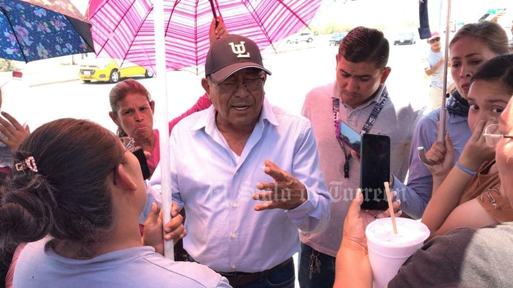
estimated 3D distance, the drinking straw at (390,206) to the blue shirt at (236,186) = 0.45 m.
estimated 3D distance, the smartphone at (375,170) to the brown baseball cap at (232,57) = 0.47 m.
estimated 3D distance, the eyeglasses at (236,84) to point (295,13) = 0.52 m.
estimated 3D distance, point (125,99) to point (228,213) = 0.73 m.
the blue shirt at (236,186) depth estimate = 1.36 m.
